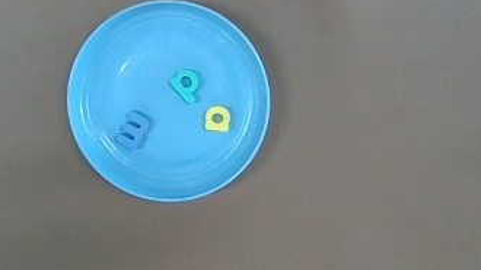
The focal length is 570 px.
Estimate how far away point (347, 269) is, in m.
0.592
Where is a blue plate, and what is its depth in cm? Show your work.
Position in the image: (166, 82)
Opposite edges: (67, 100), (268, 100)
Span in pixels = 268 - 67 = 201 px
Actual span ≈ 19.7 cm
Distance = focal length · actual span / span in pixels = 570 · 19.7 / 201 = 55.9 cm
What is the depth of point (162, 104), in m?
0.571
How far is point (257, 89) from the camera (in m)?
0.558
